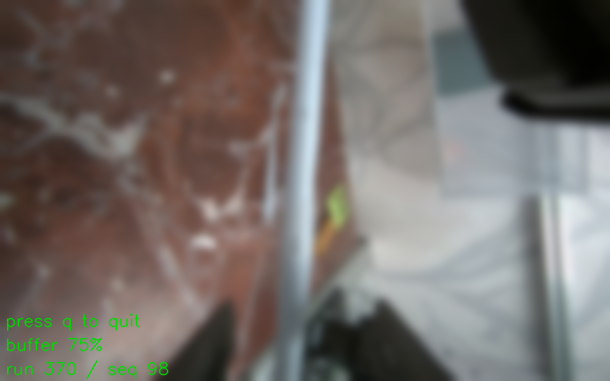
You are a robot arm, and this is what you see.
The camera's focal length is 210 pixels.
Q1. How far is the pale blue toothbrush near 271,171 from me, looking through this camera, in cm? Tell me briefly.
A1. About 30.6 cm.

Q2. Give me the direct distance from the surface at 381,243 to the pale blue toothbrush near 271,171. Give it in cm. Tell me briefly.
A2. About 44.4 cm.

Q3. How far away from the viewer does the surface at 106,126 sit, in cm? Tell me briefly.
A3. 16.7 cm.

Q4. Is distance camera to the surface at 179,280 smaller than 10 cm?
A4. No

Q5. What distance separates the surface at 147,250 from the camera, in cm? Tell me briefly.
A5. Somewhere near 18.3 cm.

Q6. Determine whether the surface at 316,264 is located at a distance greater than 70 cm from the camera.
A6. No

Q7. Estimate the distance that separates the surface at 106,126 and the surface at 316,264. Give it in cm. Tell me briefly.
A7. Around 33.9 cm.

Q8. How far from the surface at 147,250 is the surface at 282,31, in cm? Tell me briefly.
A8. About 37.0 cm apart.

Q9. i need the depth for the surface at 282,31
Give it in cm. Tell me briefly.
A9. I'd estimate 36.9 cm.

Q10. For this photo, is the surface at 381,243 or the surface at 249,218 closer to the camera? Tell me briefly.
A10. Going with the surface at 249,218.

